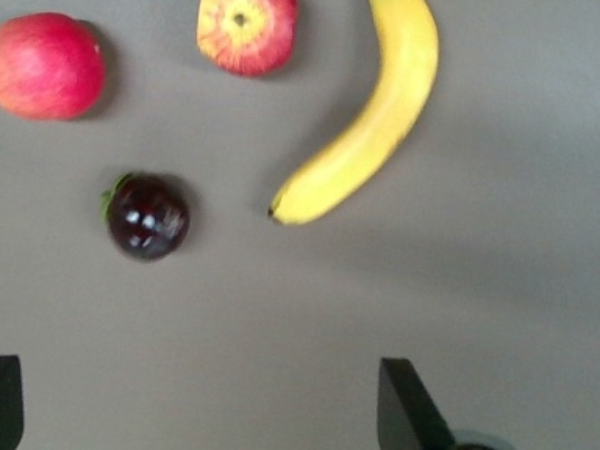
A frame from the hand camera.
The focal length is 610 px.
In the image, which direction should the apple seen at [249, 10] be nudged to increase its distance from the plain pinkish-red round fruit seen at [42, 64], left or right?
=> right
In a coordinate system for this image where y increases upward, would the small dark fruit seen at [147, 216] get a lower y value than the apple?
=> yes
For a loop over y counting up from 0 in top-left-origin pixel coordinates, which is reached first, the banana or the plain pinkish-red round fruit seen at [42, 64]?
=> the plain pinkish-red round fruit
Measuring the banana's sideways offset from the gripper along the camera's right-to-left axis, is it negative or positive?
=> negative
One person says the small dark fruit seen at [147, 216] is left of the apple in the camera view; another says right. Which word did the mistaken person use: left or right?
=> right
